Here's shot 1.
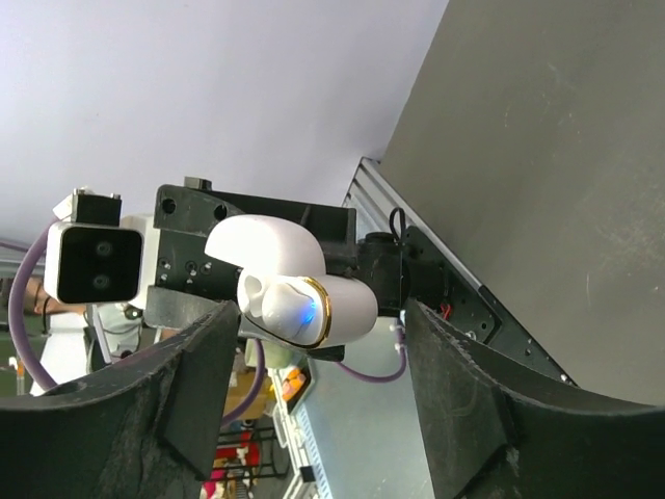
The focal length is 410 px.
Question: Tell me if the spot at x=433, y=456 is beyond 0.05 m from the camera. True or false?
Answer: true

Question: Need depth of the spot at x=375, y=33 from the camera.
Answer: 0.607 m, roughly.

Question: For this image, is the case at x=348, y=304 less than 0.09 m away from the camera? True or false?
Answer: false

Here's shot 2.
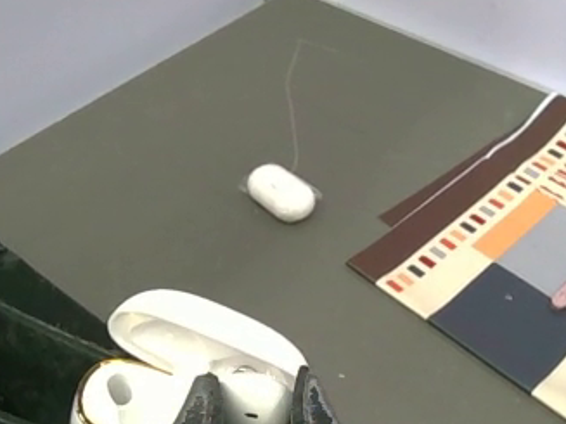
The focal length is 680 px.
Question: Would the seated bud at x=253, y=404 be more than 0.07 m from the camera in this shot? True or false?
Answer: true

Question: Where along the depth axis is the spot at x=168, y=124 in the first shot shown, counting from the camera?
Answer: 0.597 m, roughly.

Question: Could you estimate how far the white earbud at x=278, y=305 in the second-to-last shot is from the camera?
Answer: Approximately 0.119 m.

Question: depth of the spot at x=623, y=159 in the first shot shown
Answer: The camera is 0.331 m from the spot at x=623, y=159 in the first shot shown.

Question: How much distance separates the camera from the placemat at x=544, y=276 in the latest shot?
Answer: It's about 0.542 m away.

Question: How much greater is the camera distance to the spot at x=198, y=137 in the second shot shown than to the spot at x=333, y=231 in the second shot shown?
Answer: About 0.098 m further away.

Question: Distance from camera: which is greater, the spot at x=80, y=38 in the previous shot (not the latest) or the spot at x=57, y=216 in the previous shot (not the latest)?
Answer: The spot at x=80, y=38 in the previous shot (not the latest) is the more distant one.

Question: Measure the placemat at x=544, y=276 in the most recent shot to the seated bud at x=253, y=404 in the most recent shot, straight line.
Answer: Estimated: 0.474 m.

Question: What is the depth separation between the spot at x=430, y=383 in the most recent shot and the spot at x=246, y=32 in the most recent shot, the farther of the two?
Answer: Looks like 0.357 m.

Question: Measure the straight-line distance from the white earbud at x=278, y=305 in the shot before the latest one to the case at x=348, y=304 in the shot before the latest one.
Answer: That's roughly 0.021 m.

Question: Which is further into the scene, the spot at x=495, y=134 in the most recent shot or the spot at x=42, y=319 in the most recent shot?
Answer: It's the spot at x=495, y=134 in the most recent shot.

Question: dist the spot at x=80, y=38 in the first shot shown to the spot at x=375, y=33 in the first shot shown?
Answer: roughly 0.399 m

